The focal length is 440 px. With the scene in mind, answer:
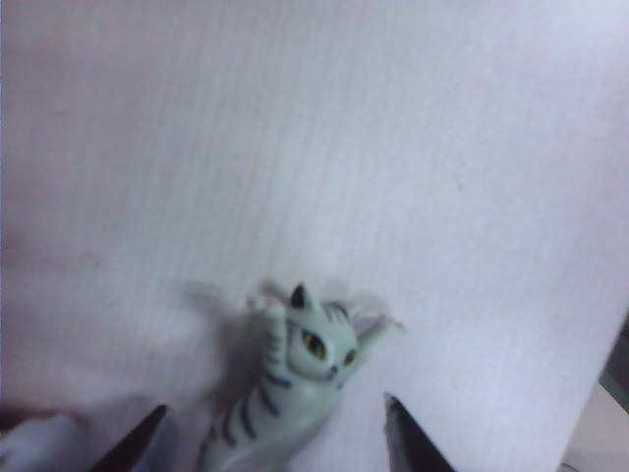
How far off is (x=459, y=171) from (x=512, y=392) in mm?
67

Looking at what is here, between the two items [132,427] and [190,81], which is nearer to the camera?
[190,81]

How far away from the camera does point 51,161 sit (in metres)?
0.094

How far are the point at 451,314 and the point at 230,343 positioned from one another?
0.057 m

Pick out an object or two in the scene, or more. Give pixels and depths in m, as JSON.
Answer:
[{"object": "cat", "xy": [294, 380], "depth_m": 0.096}]

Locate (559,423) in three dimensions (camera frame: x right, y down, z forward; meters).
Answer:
(0.070, 0.055, 0.132)

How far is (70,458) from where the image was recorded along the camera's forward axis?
0.343 ft

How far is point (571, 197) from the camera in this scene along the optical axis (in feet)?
0.363

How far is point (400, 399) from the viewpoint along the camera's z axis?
123mm

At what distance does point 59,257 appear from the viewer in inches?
3.92

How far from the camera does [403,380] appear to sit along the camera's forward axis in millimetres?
121

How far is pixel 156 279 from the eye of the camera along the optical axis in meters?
0.104

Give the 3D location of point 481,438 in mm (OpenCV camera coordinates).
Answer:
(46, 58, 130)

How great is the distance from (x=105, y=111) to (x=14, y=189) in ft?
0.085

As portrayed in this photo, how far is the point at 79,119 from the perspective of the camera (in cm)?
9.2

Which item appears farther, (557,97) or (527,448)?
(527,448)
